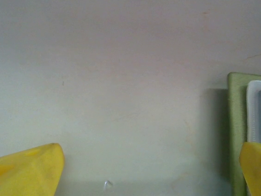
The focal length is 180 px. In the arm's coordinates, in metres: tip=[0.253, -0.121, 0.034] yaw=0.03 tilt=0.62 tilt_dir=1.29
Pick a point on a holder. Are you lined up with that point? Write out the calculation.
Holder: pixel (236, 136)
Where the gripper would land if lowered straight down: (144, 144)
Gap right in the picture: about 0.052 m
Gap up in the picture: about 0.005 m
Picture right, in the arm's axes = (cos(yaw), sin(yaw)) = (cos(0.03), sin(0.03)) = (1.000, 0.030)
Picture up, in the arm's axes = (-sin(yaw), cos(yaw)) = (-0.030, 1.000)
Move = gap right * picture right + gap up * picture up = 0.052 * (1.000, 0.030) + 0.005 * (-0.030, 1.000) = (0.052, 0.007) m
New position = tip + move = (0.253, -0.121) + (0.052, 0.007) = (0.305, -0.114) m
Distance to move = sqrt(0.052^2 + 0.007^2) = 0.052 m
Lined up (within 0.02 m)? 0.052 >= 0.02, so no
